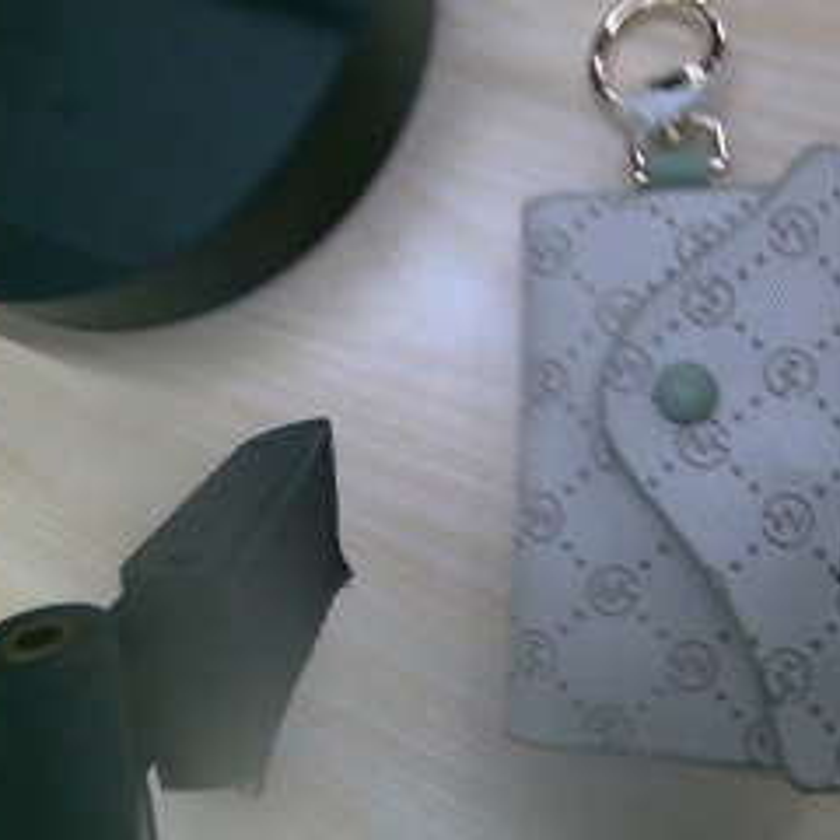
Q1. Looking at this photo directly, which side of the picture is the round sage snap on, right or left?
a: right
b: left
A1. a: right

Q2. Hit the round sage snap from its left side, as seen in the image: would it move toward the picture's middle?
a: yes
b: no
A2. b: no

